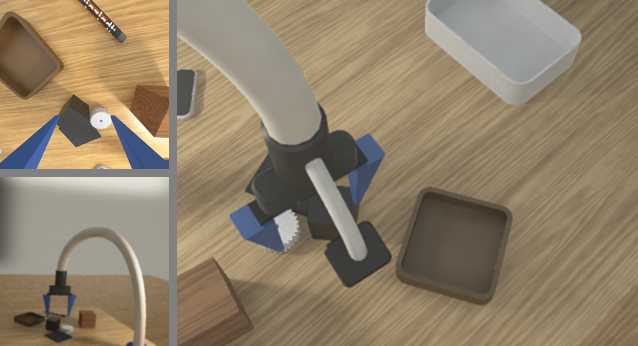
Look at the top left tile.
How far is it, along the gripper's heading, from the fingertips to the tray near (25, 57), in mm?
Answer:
40 mm
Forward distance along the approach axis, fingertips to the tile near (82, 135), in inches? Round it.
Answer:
2 in
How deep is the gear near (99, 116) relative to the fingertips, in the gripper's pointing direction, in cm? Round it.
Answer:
3 cm
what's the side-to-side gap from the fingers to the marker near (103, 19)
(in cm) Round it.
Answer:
3 cm right
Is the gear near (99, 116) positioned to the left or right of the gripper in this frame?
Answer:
Right
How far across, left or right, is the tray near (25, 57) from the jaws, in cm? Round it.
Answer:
11 cm left
